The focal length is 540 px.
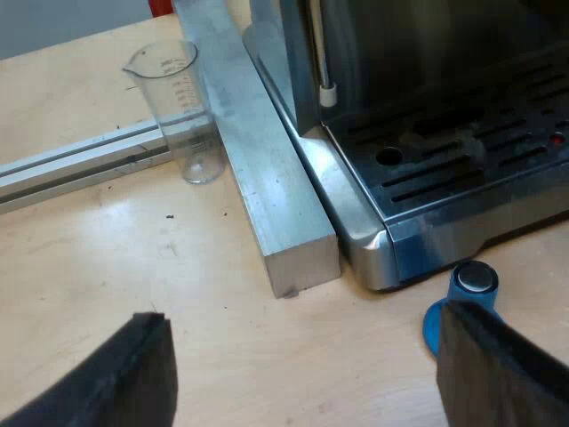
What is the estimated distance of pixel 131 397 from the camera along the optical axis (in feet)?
0.287

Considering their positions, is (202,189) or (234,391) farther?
(202,189)

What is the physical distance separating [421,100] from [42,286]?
1.094ft

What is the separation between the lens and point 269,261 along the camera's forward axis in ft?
1.179

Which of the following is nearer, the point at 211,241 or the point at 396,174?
the point at 396,174

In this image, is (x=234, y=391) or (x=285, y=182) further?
(x=285, y=182)

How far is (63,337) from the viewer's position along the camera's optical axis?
395 mm

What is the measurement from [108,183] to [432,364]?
32.7cm

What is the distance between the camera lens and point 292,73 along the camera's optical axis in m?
0.389

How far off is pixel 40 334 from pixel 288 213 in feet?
0.668

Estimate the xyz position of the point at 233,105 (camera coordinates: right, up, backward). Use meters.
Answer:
(-0.050, 0.105, -0.465)

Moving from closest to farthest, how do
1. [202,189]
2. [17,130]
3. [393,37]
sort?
[393,37] < [202,189] < [17,130]

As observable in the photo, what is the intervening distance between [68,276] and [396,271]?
25.8 centimetres

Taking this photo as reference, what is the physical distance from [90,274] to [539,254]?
33.8 centimetres

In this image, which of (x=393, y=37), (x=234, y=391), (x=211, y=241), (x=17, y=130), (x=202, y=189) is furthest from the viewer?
(x=17, y=130)

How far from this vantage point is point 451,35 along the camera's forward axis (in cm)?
40.7

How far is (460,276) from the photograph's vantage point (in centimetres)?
30.2

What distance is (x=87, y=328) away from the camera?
39.7 cm

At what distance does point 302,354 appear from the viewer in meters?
0.360

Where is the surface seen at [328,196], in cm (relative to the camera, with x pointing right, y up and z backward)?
(2.6, 2.2, -38.0)

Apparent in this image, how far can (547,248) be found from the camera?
0.387m

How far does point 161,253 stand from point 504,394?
14.81 inches

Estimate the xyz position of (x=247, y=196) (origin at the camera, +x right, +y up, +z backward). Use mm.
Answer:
(-32, 22, -391)
